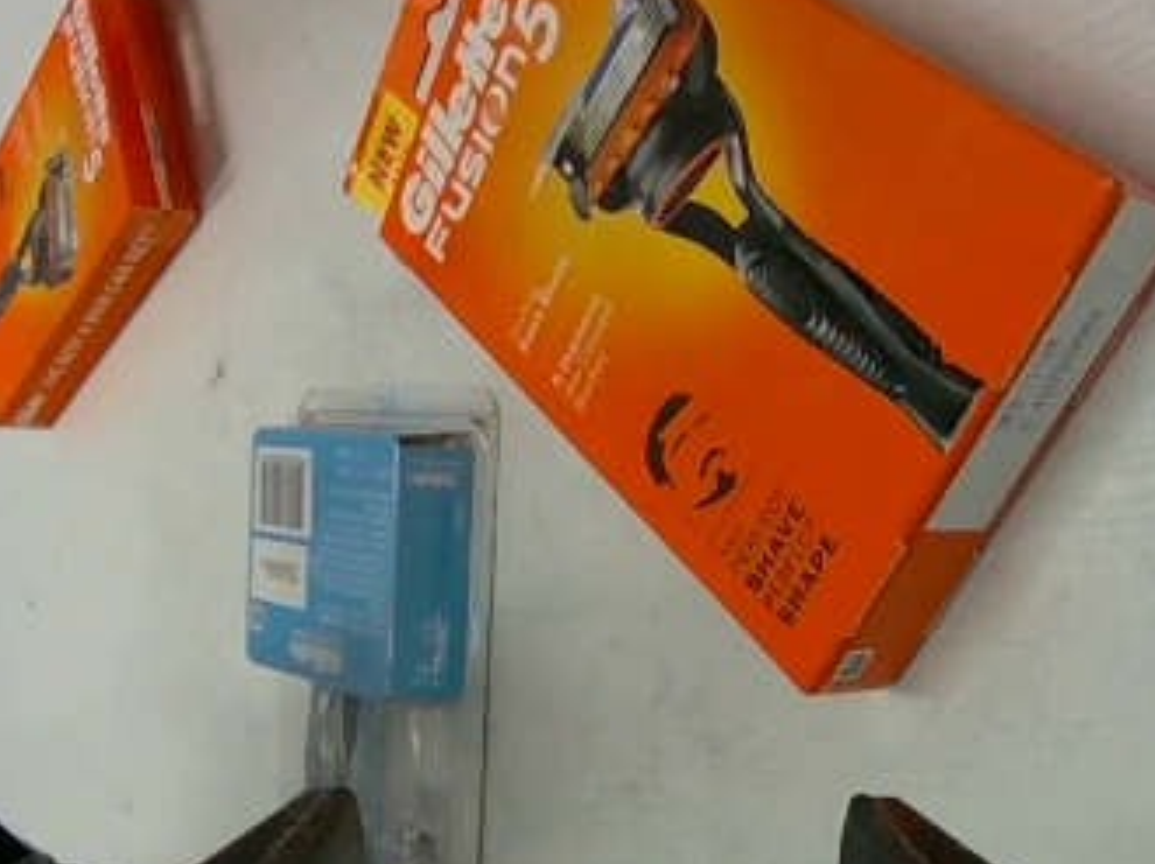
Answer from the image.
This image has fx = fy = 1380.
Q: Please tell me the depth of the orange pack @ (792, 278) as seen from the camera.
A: 0.241 m
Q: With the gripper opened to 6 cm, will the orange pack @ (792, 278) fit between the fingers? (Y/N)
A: N
